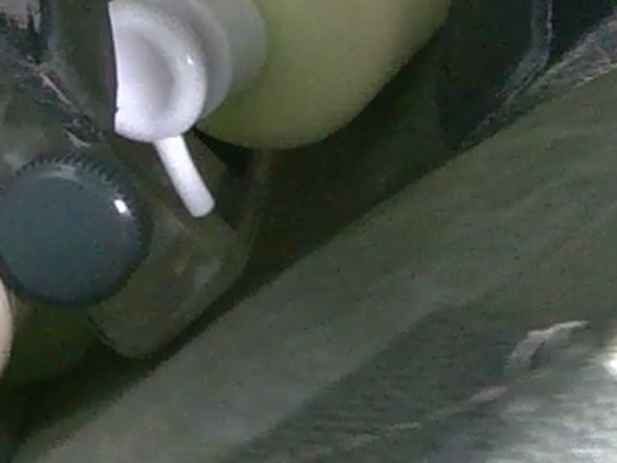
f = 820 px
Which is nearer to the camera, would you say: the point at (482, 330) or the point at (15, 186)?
The nearer one is the point at (482, 330).

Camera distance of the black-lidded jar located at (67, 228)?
Roughly 0.180m from the viewpoint.

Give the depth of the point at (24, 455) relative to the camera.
Around 0.173m.

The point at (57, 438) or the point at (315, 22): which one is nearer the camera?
the point at (57, 438)

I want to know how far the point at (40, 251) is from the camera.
I'd say 0.180m.

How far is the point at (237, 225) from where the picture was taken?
Around 0.202m.

